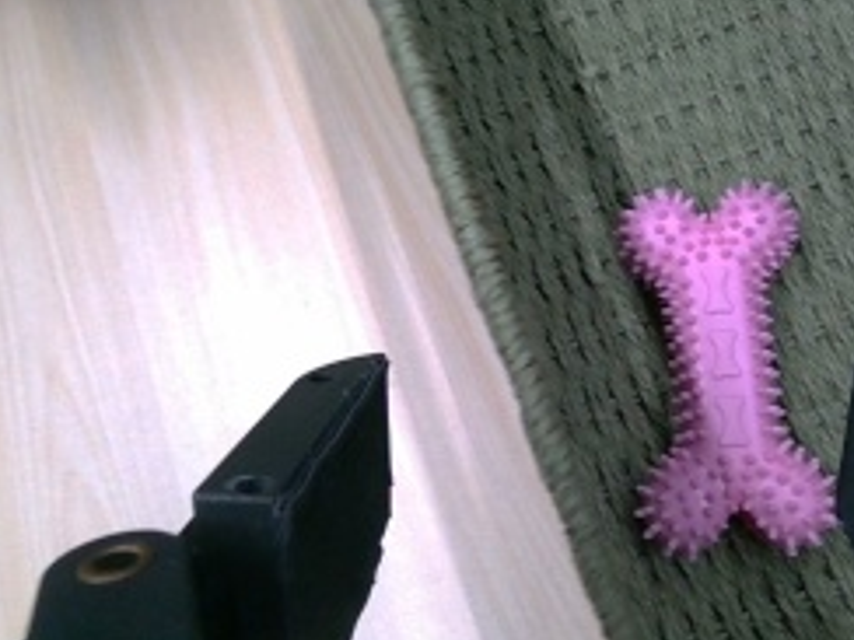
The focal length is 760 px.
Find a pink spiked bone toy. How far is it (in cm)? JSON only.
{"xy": [736, 466], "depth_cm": 22.1}
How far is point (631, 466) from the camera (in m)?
0.25
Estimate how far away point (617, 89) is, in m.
0.29
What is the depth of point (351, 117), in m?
0.30
